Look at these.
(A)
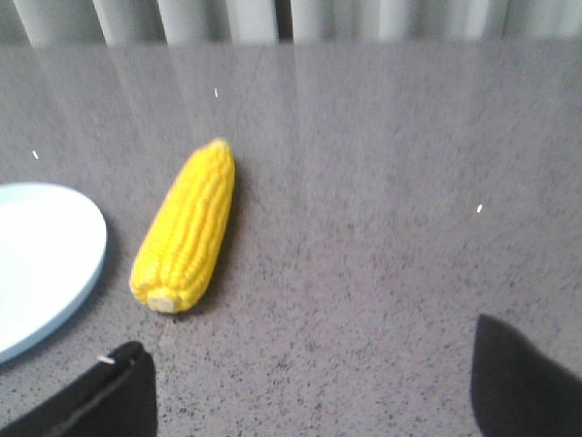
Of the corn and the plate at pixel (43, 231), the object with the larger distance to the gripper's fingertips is the plate.
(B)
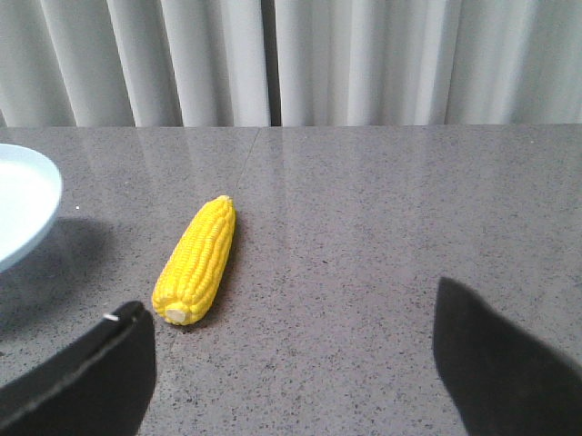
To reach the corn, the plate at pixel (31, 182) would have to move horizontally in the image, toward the right.
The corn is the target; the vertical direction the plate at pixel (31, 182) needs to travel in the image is down.
